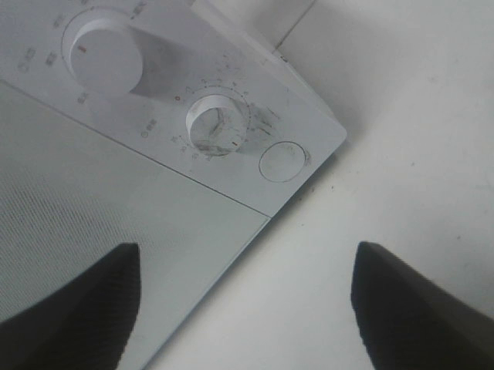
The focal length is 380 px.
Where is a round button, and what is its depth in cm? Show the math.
Pixel: (282, 162)
Opposite edges: (266, 178), (299, 145)
Apparent size = √((299 - 266)² + (178 - 145)²) = 47 px
True size ≈ 3.5 cm
Distance = focal length · true size / apparent size = 380 · 3.5 / 47 = 28.3 cm
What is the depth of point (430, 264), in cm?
21.3
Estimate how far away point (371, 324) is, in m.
0.107
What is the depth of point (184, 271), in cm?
32.5
